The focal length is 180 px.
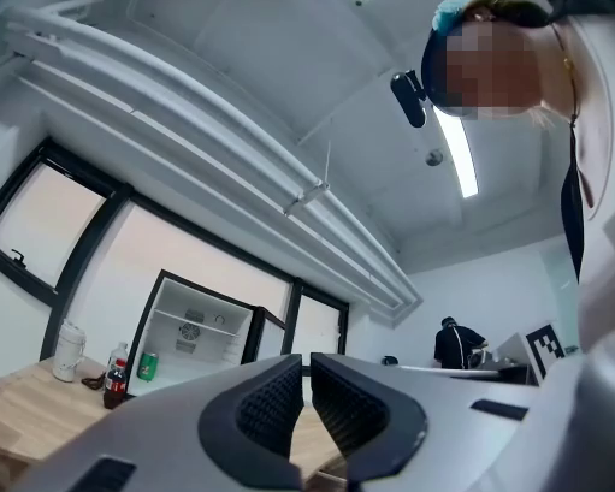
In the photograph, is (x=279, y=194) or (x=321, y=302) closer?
(x=279, y=194)

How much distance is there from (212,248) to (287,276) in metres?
0.781

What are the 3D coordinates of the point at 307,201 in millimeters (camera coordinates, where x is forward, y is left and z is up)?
(1236, -1, 307)

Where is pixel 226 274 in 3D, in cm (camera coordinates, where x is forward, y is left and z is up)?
(142.4, 67.3, -23.7)

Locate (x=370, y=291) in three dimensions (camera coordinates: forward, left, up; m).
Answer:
(2.354, -0.853, -0.616)

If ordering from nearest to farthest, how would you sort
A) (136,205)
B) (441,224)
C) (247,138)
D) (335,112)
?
(247,138)
(136,205)
(335,112)
(441,224)

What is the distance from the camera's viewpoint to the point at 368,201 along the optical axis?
2.750m

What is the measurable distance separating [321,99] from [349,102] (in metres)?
0.296

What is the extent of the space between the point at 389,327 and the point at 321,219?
7.425 feet

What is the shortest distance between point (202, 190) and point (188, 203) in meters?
0.139

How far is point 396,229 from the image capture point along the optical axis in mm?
3144

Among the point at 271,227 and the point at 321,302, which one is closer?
the point at 271,227

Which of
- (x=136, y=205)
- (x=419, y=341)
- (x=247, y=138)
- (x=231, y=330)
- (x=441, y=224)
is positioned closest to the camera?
(x=231, y=330)

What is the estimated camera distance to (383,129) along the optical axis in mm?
1836

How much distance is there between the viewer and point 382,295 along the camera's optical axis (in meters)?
2.529

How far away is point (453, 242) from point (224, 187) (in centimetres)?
341.0

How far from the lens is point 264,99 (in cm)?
171.1

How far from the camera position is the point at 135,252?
969 millimetres

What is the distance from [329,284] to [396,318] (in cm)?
165.5

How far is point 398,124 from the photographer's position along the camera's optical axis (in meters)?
1.748

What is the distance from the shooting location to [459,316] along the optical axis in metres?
2.026

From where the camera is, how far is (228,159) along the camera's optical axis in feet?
3.426

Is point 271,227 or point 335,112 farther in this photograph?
point 335,112
